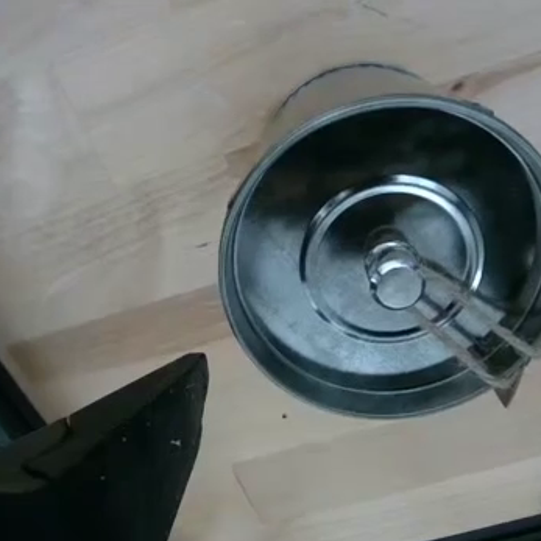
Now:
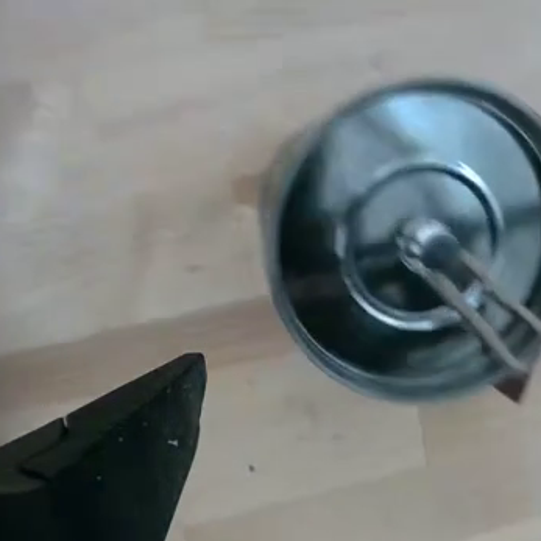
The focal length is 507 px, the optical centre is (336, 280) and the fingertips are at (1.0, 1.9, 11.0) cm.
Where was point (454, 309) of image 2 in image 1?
[427, 330]
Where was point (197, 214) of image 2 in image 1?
[197, 192]
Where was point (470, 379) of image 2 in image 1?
[452, 394]
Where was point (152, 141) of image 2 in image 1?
[137, 124]
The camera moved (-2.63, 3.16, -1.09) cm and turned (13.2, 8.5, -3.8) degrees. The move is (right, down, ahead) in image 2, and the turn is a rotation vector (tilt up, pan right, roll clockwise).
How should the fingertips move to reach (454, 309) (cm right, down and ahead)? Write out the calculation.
In image 1: (427, 330)
Lens distortion: small
Corrected for the turn = (427, 330) rotated by (-13.2, -8.5, 3.8) degrees = (346, 455)
Parallax in y = 455 − 309 = 146 px
Pixels from centre = 455 − 280 = 175 px
Depth = (focal length × move down − pixels from centre × move ahead) / parallax = (507 × 3.16 − 175 × (-1.09)) / 146 = (1602.12 − (-190.75)) / 146 = 1792.87 / 146 = 12.3 cm
Right of the camera = (x − centre x) × depth / focal length = (454 − 336) × 12.3 / 507 = 2.9 cm
Down from the camera = (y − centre y) × depth / focal length = (309 − 280) × 12.3 / 507 = 0.7 cm
Offset = (right, down, depth) − fingertips = (2.9, 0.7, 12.3) − (1.0, 1.9, 11.0) = (1.9, -1.2, 1.3) cm
Between the fingers? no
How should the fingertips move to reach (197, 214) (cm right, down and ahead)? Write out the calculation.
In image 1: (197, 192)
Lens distortion: small
Corrected for the turn = (197, 192) rotated by (-13.2, -8.5, 3.8) degrees = (117, 296)
Parallax in y = 296 − 214 = 82 px
Pixels from centre = 296 − 280 = 16 px
Depth = (focal length × move down − pixels from centre × move ahead) / parallax = (507 × 3.16 − 16 × (-1.09)) / 82 = (1602.12 − (-17.44)) / 82 = 1619.56 / 82 = 19.8 cm
Right of the camera = (x − centre x) × depth / focal length = (197 − 336) × 19.8 / 507 = -5.4 cm
Down from the camera = (y − centre y) × depth / focal length = (214 − 280) × 19.8 / 507 = -2.6 cm
Offset = (right, down, depth) − fingertips = (-5.4, -2.6, 19.8) − (1.0, 1.9, 11.0) = (-6.4, -4.5, 8.8) cm
Between the fingers? no
